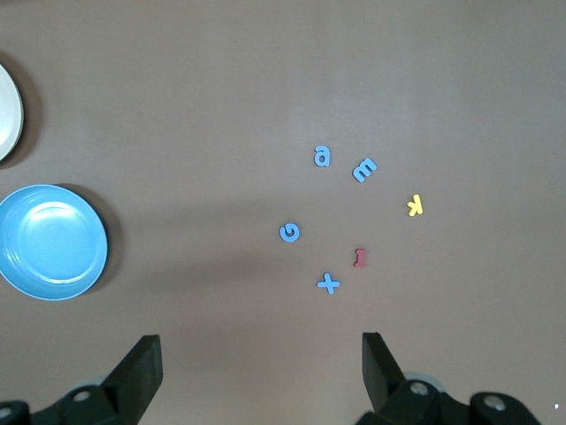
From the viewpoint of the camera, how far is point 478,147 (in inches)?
22.03

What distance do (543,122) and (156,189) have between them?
2.123 feet

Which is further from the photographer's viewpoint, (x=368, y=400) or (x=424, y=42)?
(x=368, y=400)

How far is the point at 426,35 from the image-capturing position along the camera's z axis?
53.8 cm

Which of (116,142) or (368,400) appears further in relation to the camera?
(368,400)

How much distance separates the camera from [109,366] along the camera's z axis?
622 mm

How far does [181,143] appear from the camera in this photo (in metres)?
0.566

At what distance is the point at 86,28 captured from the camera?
544mm

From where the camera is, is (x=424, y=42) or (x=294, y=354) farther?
(x=294, y=354)

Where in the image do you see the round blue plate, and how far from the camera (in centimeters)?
[52,241], 58.5 centimeters

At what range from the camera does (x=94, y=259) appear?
583mm

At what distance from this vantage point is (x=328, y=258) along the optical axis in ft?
1.930

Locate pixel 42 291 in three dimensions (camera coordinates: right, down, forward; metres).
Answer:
(-0.421, 0.135, 0.587)

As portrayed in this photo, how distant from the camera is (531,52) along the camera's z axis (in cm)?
53.8

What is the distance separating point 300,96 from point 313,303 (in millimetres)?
351

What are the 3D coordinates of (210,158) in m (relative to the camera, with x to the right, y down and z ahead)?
(-0.124, -0.093, 0.569)

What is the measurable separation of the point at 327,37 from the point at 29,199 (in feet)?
1.840

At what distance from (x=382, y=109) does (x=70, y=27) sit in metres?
0.520
